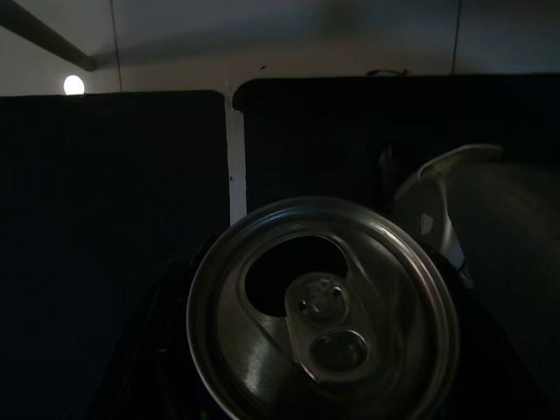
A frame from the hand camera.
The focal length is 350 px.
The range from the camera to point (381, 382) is 67 mm.
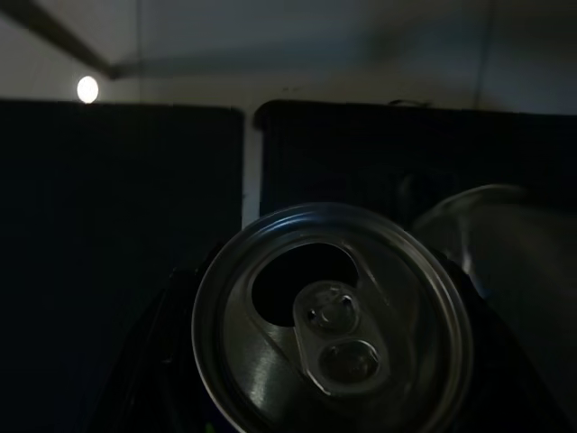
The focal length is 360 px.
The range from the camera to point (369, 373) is 73 mm.
